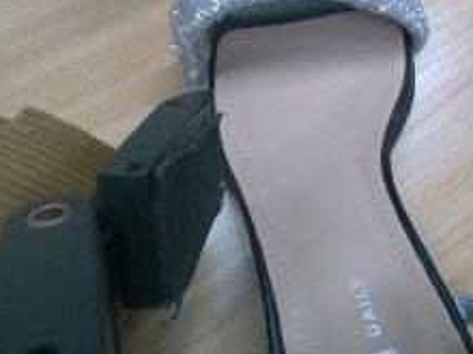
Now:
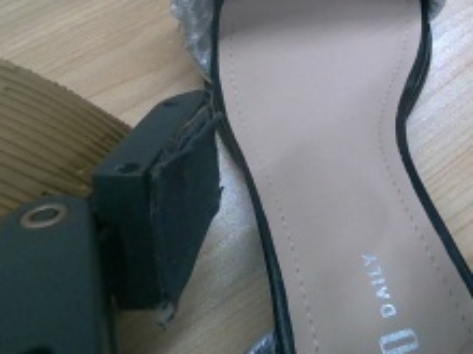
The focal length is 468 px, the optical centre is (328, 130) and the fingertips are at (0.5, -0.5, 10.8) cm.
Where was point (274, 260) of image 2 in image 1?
[267, 285]
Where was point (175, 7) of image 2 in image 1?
[175, 46]
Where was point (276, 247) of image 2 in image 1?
[269, 273]
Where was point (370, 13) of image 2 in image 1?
[357, 50]
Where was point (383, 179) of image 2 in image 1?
[369, 207]
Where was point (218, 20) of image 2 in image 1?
[215, 57]
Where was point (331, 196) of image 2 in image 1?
[321, 224]
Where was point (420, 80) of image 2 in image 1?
[404, 112]
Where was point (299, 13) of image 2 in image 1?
[291, 51]
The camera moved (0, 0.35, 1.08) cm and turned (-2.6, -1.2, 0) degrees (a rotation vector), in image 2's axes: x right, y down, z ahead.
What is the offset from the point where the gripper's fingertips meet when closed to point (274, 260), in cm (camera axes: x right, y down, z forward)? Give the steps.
Match in image 1: (267, 285)
Lens distortion: small
Without the rotation = (267, 285) rotated by (2.6, 1.2, 0) degrees = (278, 261)
Shift in x = 278 - 274 = 4 px, too small to triangulate
Estimated depth ≈ 11.7 cm
Right of the camera = (x - centre x) · depth / focal length = (274 - 328) · 11.7 / 468 = -1.3 cm
Down from the camera = (y - centre y) · depth / focal length = (260 - 130) · 11.7 / 468 = 3.2 cm
Offset = (right, down, depth) - fingertips = (-1.3, 3.2, 11.7) - (0.5, -0.5, 10.8) = (-1.8, 3.7, 0.9) cm
Between the fingers? no
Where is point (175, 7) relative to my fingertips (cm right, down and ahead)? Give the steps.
Match in image 1: (175, 46)
Lens distortion: small
Without the rotation = (175, 46) rotated by (2.6, 1.2, 0) degrees = (184, 25)
Shift in y = 25 - 7 = 18 px
Pixels from centre = 25 - 130 = -105 px
Depth = (focal length · move down - pixels from centre · move ahead) / shift = (468 · 0.35 - (-105) · 1.08) / 18 = (163.8 - (-113.4)) / 18 = 277.2 / 18 = 15.4 cm
Right of the camera = (x - centre x) · depth / focal length = (175 - 328) · 15.4 / 468 = -5.0 cm
Down from the camera = (y - centre y) · depth / focal length = (7 - 130) · 15.4 / 468 = -4.0 cm
Offset = (right, down, depth) - fingertips = (-5.0, -4.0, 15.4) - (0.5, -0.5, 10.8) = (-5.5, -3.5, 4.6) cm
Between the fingers? no
